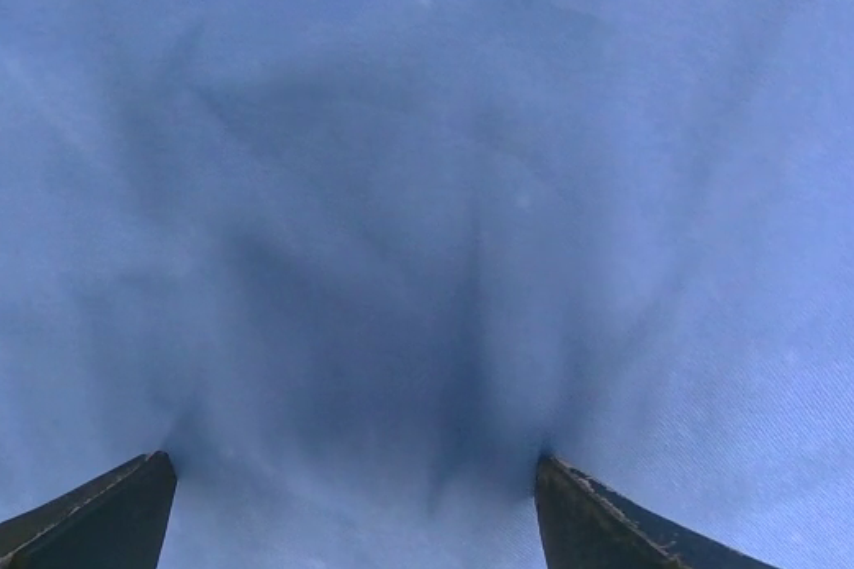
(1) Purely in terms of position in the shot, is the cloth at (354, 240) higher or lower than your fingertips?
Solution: In the shot, the cloth at (354, 240) appears higher than the fingertips.
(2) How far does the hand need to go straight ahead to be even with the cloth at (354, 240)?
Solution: Moving straight along its axis, the tool tip reaches the level of the cloth after 3cm.
